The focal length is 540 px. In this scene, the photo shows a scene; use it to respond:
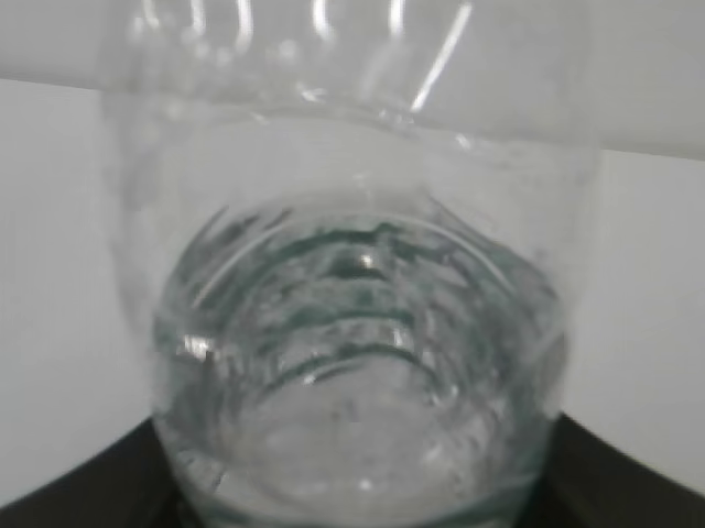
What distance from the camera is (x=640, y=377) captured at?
231 millimetres

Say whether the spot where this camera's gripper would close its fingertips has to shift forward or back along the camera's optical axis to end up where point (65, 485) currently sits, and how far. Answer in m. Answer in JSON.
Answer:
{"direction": "back", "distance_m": 0.054}

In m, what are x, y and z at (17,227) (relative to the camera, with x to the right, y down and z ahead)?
(-0.197, -0.010, 0.318)

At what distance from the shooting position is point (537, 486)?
71mm

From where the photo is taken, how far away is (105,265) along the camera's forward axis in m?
0.291

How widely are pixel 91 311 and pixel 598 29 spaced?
353 mm

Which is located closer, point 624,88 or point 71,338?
point 71,338

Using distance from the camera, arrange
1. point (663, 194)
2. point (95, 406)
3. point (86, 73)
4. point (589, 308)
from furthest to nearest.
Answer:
point (86, 73), point (663, 194), point (589, 308), point (95, 406)

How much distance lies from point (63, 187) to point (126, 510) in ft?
1.124

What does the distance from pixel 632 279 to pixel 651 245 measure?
0.037 m

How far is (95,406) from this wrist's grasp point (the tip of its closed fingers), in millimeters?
147

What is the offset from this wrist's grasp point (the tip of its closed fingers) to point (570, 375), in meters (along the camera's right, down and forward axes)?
(0.093, 0.031, 0.111)

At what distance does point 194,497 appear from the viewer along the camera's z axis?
3.02 inches

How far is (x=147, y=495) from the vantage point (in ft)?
0.213

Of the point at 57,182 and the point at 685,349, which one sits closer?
the point at 685,349

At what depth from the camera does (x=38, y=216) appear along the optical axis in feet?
1.077

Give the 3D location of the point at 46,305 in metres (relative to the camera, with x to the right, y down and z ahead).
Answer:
(-0.150, 0.030, 0.266)

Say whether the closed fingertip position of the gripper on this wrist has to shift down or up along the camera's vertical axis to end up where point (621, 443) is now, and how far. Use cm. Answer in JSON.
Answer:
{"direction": "down", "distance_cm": 5.0}

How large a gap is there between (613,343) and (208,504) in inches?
8.43

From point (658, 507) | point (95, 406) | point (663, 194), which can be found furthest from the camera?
point (663, 194)

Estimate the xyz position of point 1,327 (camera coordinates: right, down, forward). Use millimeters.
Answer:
(-164, 39, 253)

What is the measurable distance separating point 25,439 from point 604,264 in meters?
0.280

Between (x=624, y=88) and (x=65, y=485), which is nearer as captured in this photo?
(x=65, y=485)

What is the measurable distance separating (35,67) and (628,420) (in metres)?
0.537

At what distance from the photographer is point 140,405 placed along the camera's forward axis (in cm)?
21.9

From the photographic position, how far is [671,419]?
8.42 inches

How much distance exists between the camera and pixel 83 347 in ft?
0.800
